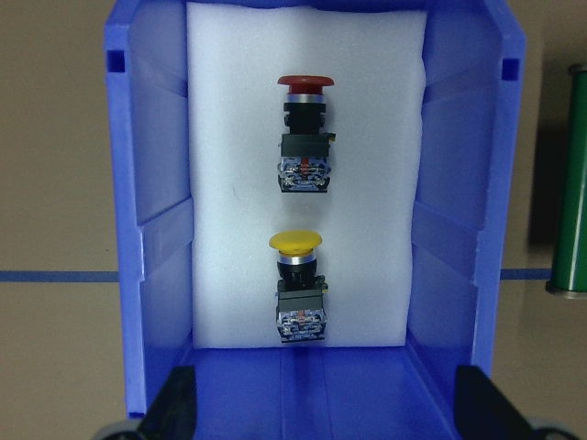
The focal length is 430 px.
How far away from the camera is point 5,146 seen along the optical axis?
33.9cm

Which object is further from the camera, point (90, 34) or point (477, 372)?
point (90, 34)

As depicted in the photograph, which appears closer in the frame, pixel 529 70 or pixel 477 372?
pixel 477 372

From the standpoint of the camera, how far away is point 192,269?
1.079 feet

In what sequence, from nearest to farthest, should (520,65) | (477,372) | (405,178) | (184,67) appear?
(477,372)
(520,65)
(184,67)
(405,178)

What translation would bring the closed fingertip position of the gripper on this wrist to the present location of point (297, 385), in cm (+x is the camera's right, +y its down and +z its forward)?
(-1.1, 5.9, 14.2)

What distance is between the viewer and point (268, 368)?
319mm

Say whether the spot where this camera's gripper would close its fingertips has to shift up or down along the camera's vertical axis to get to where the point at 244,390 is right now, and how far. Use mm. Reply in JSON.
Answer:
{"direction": "down", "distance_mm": 60}

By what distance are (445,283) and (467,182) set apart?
67 mm

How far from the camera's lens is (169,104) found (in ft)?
0.878

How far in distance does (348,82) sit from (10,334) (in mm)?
353

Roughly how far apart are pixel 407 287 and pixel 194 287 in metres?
0.167

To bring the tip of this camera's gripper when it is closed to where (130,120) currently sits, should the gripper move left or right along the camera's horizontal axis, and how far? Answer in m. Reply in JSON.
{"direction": "left", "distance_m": 0.094}

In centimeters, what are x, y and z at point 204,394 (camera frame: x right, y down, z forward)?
(-6.3, 11.8, 29.0)

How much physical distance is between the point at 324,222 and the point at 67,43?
0.240 meters

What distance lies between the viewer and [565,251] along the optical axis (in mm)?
298

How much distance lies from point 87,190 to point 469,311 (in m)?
0.298

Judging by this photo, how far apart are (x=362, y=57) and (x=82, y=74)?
21.5 cm

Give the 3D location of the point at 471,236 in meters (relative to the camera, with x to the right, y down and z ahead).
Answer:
(0.094, 0.008, 0.228)

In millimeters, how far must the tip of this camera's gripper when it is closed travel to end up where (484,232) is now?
115

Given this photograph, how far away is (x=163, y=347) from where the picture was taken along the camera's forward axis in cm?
26.5

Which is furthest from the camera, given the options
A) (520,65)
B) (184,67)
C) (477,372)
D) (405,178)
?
(405,178)

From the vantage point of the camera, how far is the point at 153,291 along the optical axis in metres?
0.243

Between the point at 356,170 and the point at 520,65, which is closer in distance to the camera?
the point at 520,65

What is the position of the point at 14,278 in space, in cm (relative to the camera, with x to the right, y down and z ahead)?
(-23.8, 4.8, 35.8)

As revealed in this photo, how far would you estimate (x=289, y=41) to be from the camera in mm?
301

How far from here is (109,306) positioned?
0.366 m
